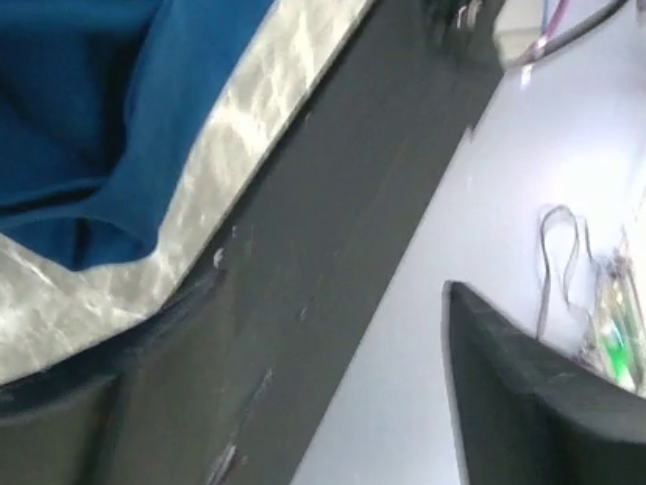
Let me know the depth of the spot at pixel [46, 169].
182 mm.
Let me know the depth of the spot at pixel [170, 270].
247 mm.
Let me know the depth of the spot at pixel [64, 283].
215 mm.
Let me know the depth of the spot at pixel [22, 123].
178 mm.
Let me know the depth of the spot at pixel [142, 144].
189 mm.
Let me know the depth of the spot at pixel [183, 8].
204 mm.
